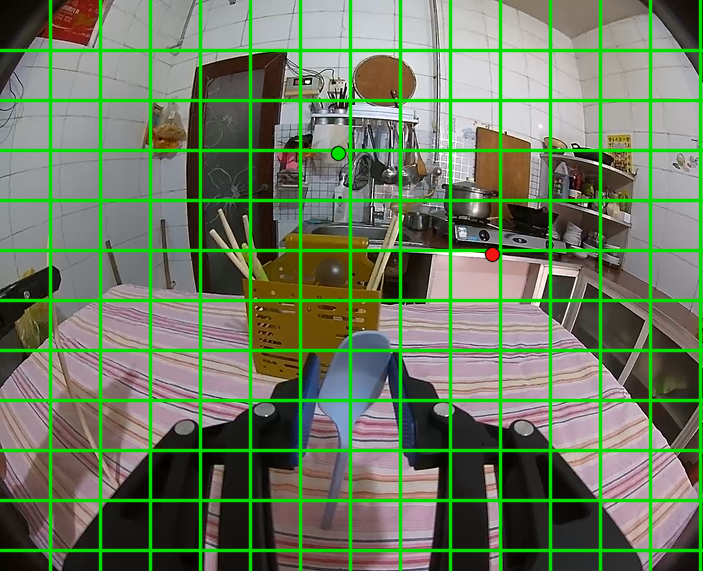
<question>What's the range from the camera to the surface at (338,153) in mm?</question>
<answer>Approximately 1315 mm.</answer>
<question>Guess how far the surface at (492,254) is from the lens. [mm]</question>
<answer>About 1033 mm from the camera.</answer>
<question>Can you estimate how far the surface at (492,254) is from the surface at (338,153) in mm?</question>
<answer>Looks like 924 mm.</answer>
